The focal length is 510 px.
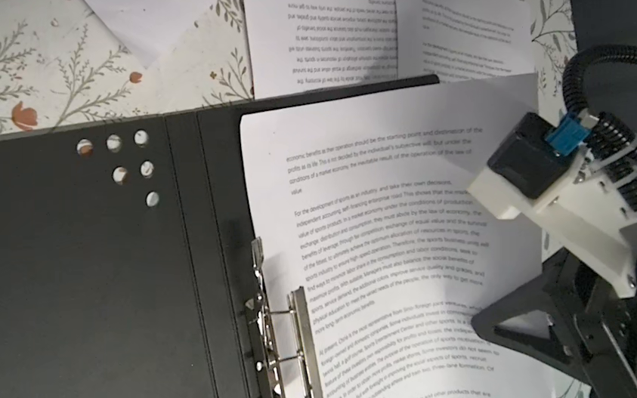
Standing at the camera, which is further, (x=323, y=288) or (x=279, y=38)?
(x=323, y=288)

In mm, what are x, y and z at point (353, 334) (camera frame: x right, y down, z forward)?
(20, 84, 353)

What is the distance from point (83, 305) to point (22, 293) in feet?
0.093

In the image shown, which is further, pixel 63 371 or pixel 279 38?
pixel 279 38

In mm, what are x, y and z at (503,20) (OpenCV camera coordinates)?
(168, -158, 513)

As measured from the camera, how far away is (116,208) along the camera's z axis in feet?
0.765

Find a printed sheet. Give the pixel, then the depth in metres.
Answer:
(390, 295), 0.382 metres

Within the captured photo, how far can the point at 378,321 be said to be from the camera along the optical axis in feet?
1.221

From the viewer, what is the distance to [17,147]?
20.1 centimetres

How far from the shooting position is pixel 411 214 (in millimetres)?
402

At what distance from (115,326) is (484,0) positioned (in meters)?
0.420

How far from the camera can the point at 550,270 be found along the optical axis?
33.5 centimetres

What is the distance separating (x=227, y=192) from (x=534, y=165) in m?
0.162

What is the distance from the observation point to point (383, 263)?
14.85 inches

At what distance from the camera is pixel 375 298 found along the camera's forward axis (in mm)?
370

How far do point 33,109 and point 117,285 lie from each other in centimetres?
8.6

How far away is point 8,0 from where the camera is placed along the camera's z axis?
0.656ft

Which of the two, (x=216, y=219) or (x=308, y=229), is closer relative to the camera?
(x=216, y=219)
